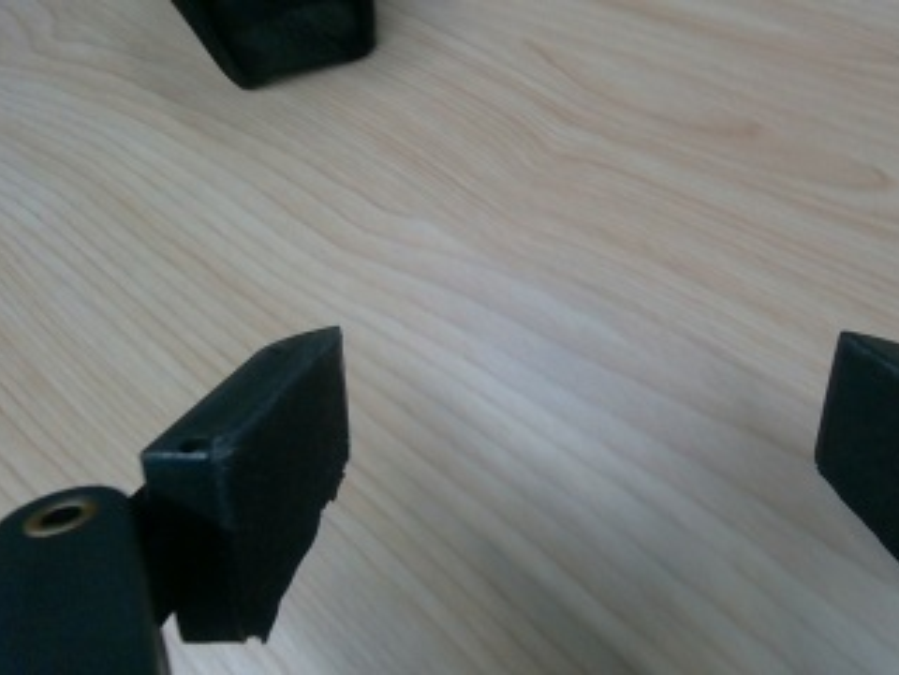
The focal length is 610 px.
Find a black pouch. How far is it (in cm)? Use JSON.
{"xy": [279, 35], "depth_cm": 22.2}
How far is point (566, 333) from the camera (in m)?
0.159
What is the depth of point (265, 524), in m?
0.071
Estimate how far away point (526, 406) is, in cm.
14.8
